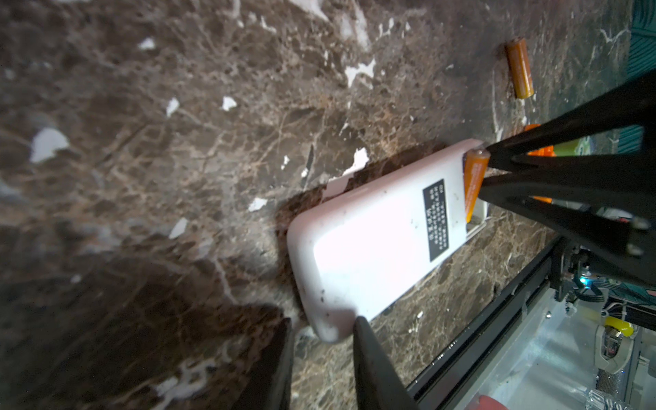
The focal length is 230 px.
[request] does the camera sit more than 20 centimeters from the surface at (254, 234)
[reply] no
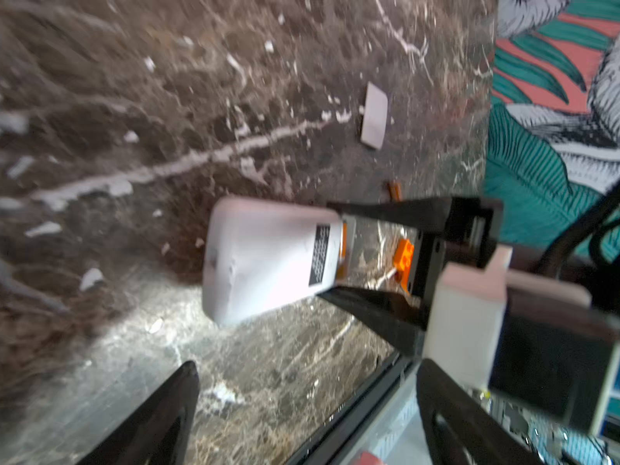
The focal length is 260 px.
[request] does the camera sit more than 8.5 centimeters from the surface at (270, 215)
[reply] yes
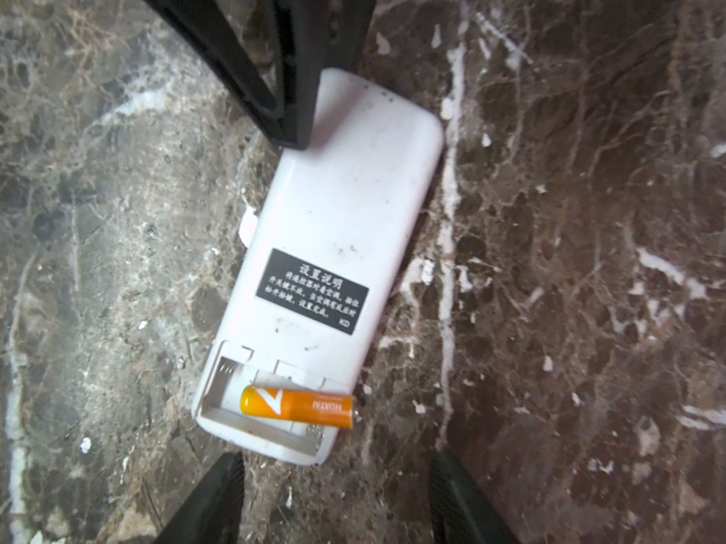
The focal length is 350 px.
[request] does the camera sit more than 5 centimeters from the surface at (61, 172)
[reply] yes
